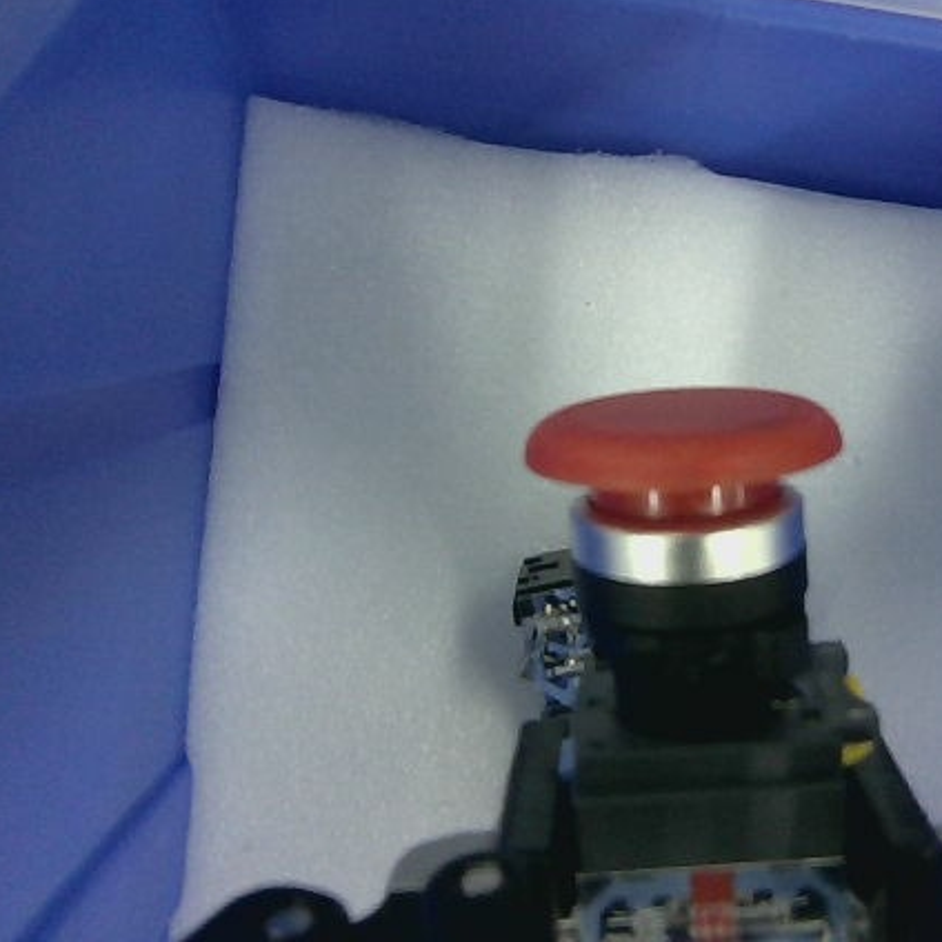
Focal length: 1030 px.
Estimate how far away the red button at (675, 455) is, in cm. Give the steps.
Real size ~ 4.4 cm
Edges: (527, 455), (834, 455)
Size in pixels = 834 - 527 = 307 px
Depth = focal length * real size / size in pixels = 1030 * 4.4 / 307 = 14.8 cm
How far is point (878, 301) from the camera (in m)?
0.209
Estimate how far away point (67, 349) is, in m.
0.145
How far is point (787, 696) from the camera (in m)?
0.142
